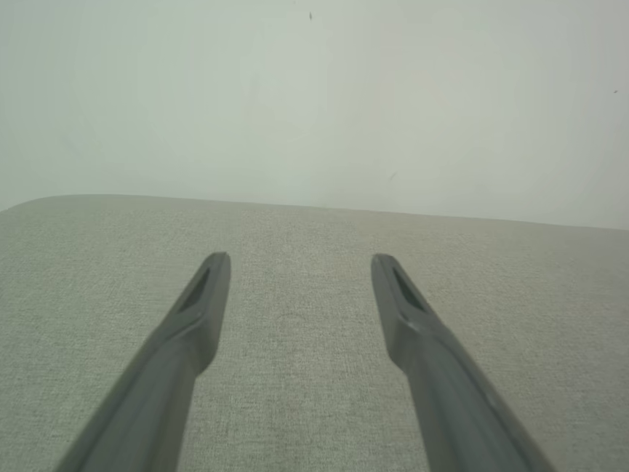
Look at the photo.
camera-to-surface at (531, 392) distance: 245mm
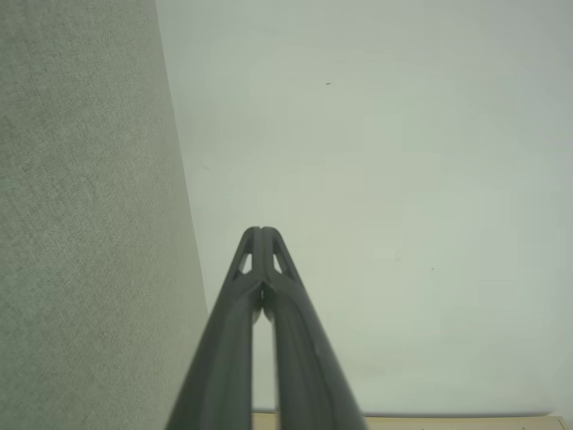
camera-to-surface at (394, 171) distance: 559mm
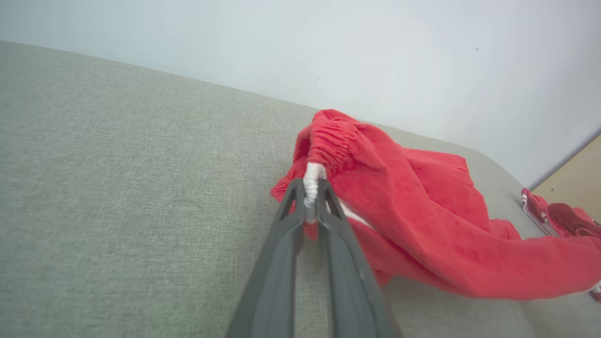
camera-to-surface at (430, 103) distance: 662mm
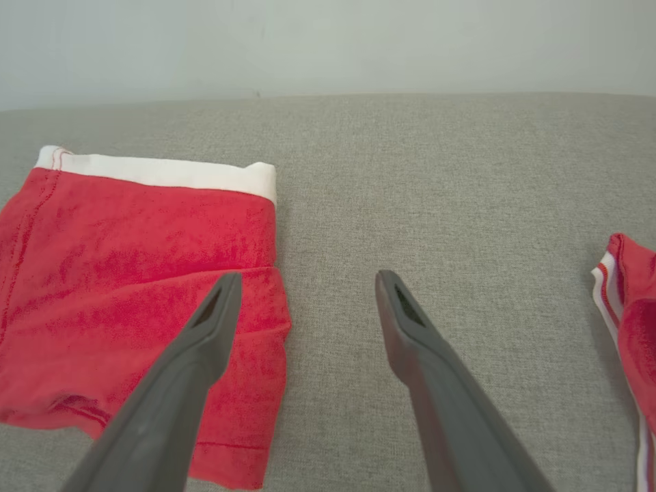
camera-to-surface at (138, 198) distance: 191mm
